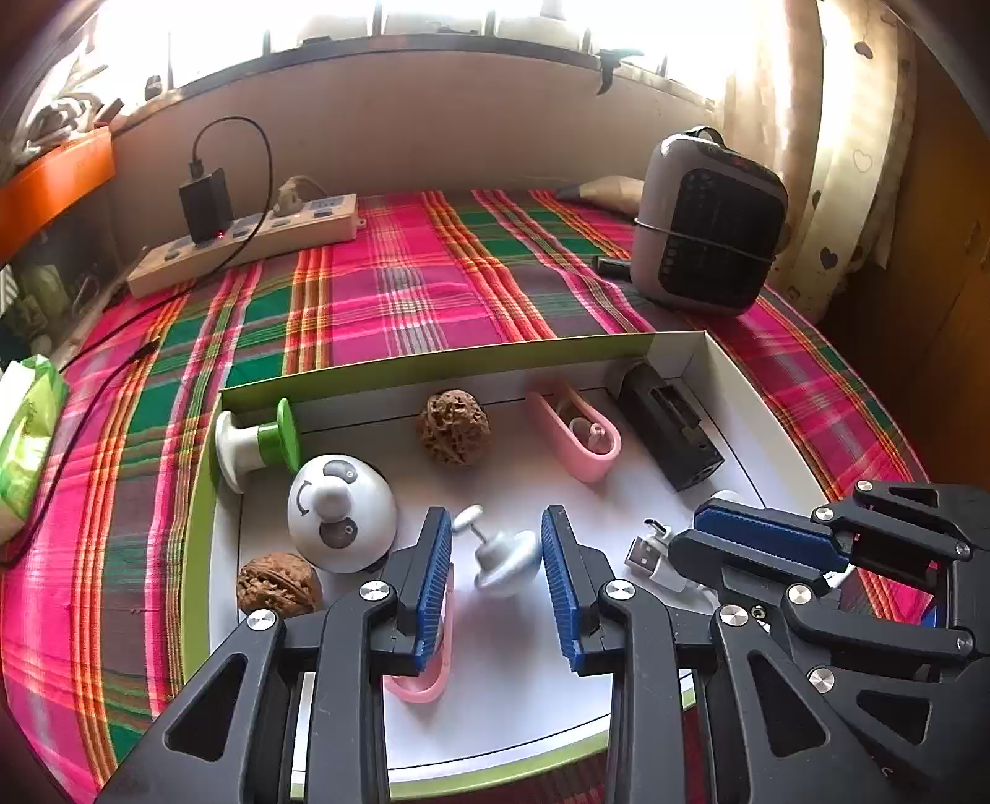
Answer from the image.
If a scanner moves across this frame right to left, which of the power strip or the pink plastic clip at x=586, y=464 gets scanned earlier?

the pink plastic clip

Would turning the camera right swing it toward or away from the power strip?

away from

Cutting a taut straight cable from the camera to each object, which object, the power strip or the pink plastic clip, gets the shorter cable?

the pink plastic clip

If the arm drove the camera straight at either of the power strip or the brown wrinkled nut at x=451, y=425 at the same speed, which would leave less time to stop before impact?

the brown wrinkled nut

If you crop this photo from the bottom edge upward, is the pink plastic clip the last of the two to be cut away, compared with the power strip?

no

